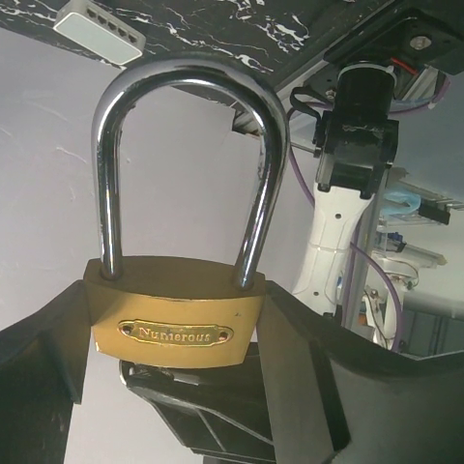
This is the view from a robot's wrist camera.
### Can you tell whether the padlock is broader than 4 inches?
No

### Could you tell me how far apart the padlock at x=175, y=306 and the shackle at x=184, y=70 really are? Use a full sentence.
The Euclidean distance from the padlock at x=175, y=306 to the shackle at x=184, y=70 measures 2.6 inches.

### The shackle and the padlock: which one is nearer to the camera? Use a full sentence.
Comparing how far the shackle and the padlock are from the camera, the nearer is the shackle.

